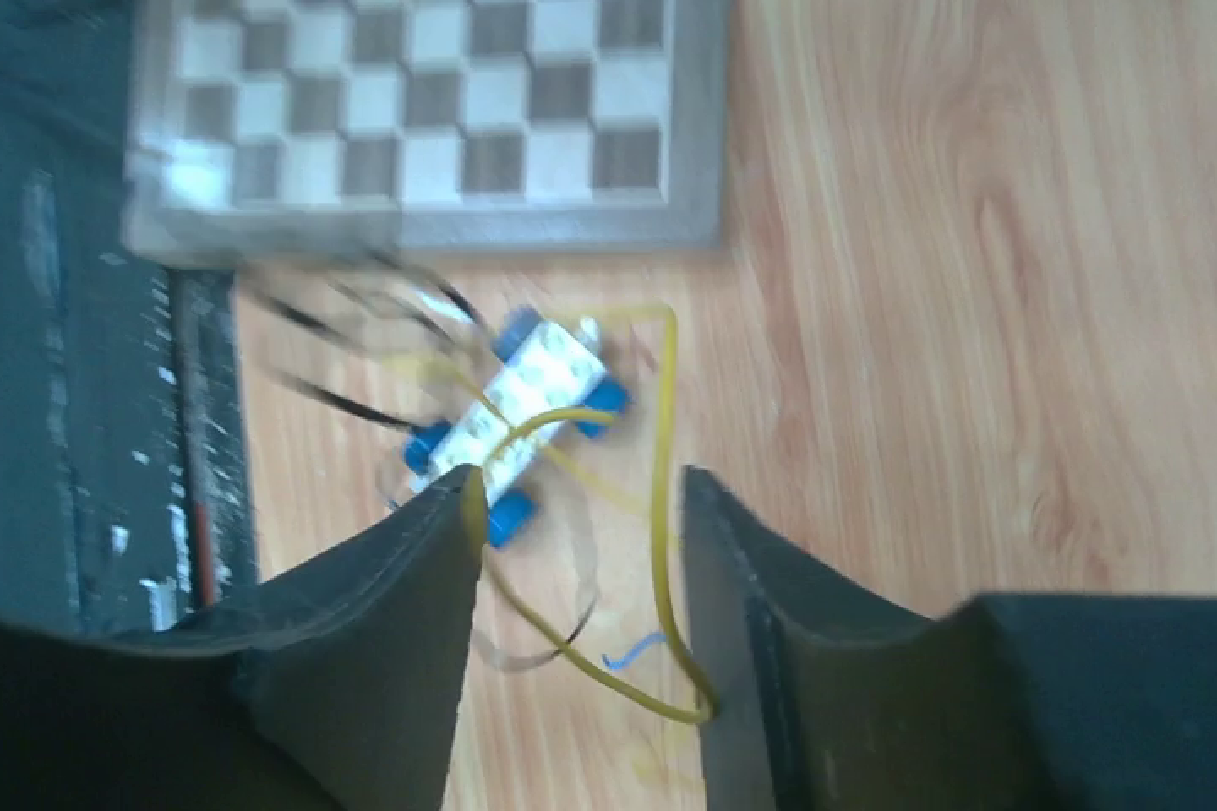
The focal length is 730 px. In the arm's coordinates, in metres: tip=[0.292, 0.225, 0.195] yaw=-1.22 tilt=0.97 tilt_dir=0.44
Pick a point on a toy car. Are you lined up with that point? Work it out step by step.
Toy car: at (555, 375)
Going straight down, the gripper lands at: (645, 477)
Gap right in the picture ≈ -0.035 m
Gap up in the picture ≈ 0.043 m
Picture right, in the arm's axes = (cos(yaw), sin(yaw)) = (cos(-1.22), sin(-1.22)) = (0.344, -0.939)
Picture up, in the arm's axes = (-sin(yaw), cos(yaw)) = (0.939, 0.344)
Move = gap right * picture right + gap up * picture up = -0.035 * (0.344, -0.939) + 0.043 * (0.939, 0.344) = (0.028, 0.048) m
Target = tip + move = (0.292, 0.225) + (0.028, 0.048) = (0.320, 0.273) m
Length of the move = sqrt(0.028^2 + 0.048^2) = 0.056 m
Lined up (within 0.02 m)? 0.056 >= 0.02, so no
